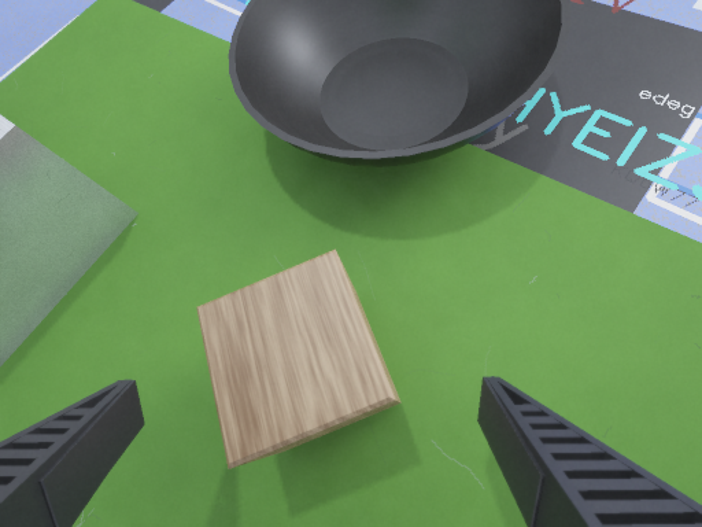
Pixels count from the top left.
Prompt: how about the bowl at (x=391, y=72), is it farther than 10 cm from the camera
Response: yep

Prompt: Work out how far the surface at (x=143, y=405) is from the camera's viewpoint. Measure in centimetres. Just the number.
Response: 14.6

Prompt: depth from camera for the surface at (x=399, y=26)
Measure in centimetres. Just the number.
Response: 19.2

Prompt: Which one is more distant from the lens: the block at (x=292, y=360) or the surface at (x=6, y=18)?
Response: surface at (x=6, y=18)

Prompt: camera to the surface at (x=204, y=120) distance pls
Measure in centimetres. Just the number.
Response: 20.1

